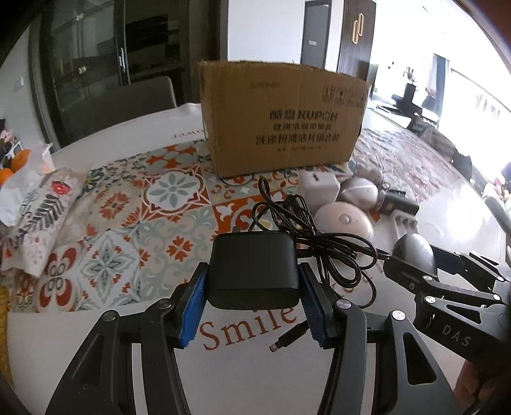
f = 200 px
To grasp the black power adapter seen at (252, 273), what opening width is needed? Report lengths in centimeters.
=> 5.0 cm
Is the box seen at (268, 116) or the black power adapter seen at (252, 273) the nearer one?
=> the black power adapter
